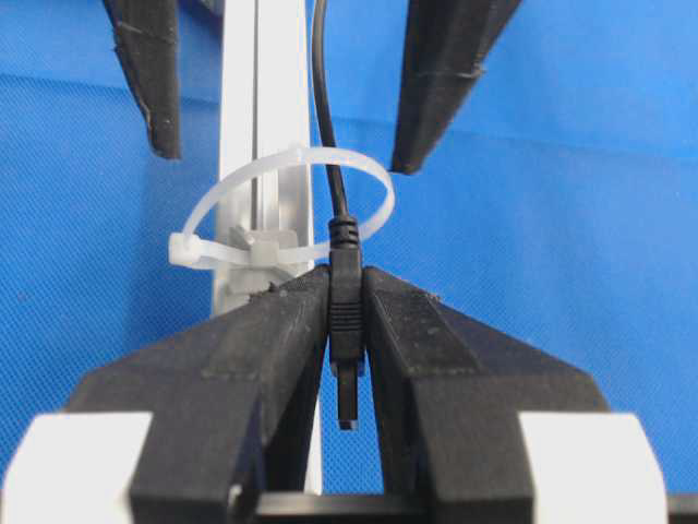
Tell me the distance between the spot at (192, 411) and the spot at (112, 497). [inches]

Approx. 0.5 in.

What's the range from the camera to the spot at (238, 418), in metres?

Approx. 0.068 m.

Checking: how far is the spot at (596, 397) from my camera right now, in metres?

Approx. 0.070 m.

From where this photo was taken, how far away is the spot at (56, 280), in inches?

Approx. 8.6 in.

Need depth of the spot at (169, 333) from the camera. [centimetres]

Approx. 21.5 cm.

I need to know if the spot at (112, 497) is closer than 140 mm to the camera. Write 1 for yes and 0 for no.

1

